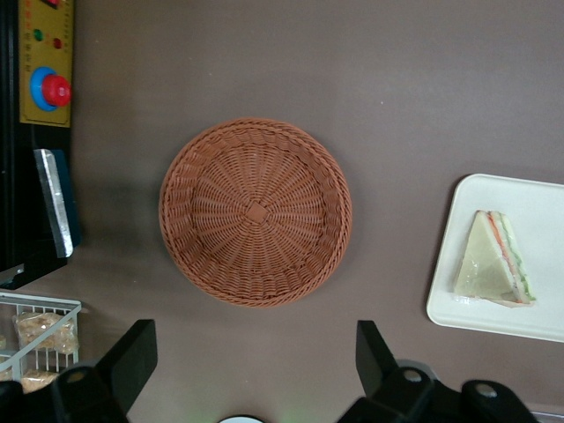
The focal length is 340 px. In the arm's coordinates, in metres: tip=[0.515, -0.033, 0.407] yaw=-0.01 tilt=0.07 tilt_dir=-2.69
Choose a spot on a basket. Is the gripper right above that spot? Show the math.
Basket: at (256, 213)
Where the gripper would land: (290, 200)
Gap right in the picture ≈ -0.056 m
Gap up in the picture ≈ -0.021 m
Picture right, in the arm's axes = (cos(yaw), sin(yaw)) = (cos(-0.01), sin(-0.01)) = (1.000, -0.010)
Picture up, in the arm's axes = (-sin(yaw), cos(yaw)) = (0.010, 1.000)
Move = gap right × picture right + gap up × picture up = -0.056 × (1.000, -0.010) + (-0.021) × (0.010, 1.000) = (-0.056, -0.020) m
Target = tip + move = (0.515, -0.033) + (-0.056, -0.020) = (0.459, -0.053) m
Distance to move = √((-0.056)² + (-0.020)²) = 0.059 m
Lined up (within 0.02 m)? 0.059 ≥ 0.02, so no
